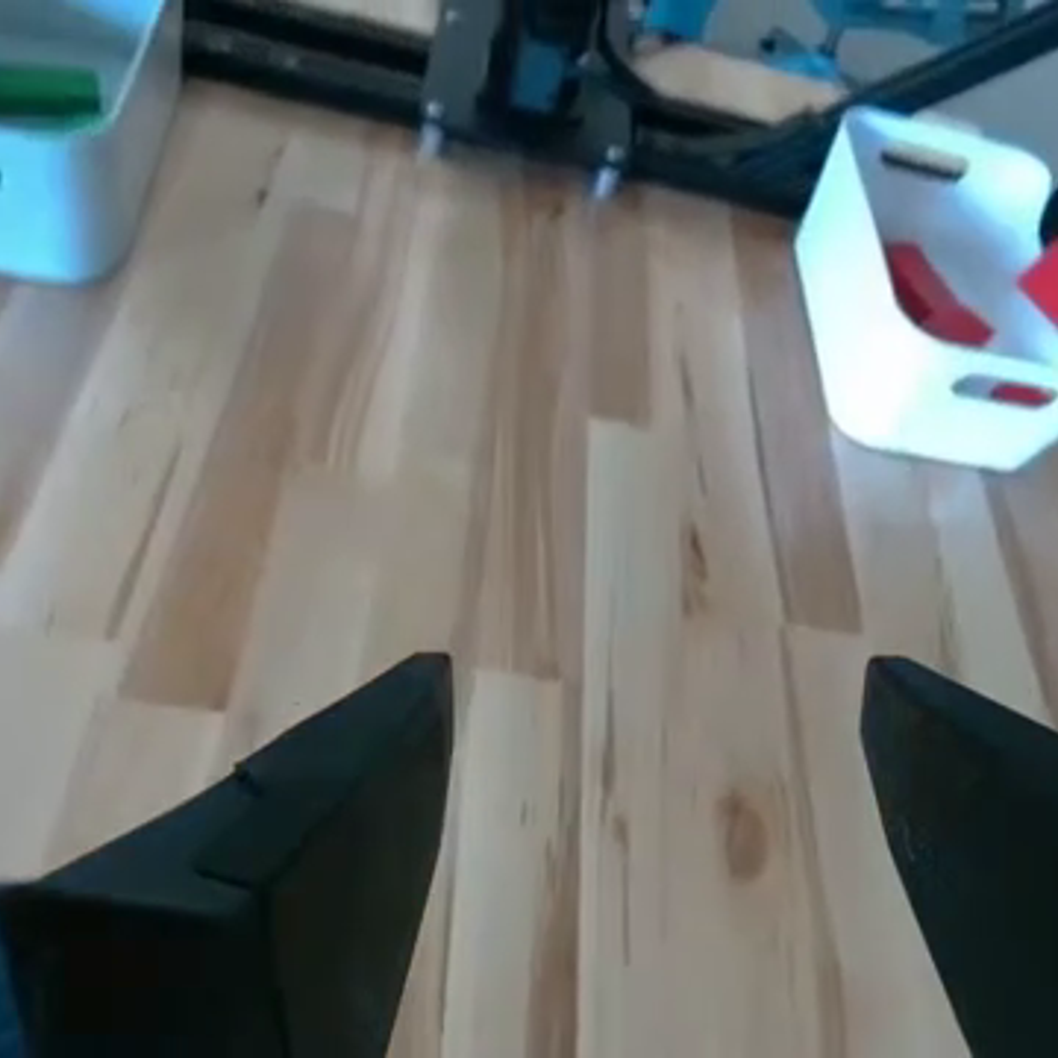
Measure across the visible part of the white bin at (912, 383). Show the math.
Actual span ≈ 22.6 cm
Opposite edges: (852, 110), (1020, 463)
Span in the image = √((1020 - 852)² + (463 - 110)²) = 391 px
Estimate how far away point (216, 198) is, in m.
0.49
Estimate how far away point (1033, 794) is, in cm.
7.3
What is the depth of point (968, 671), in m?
0.44
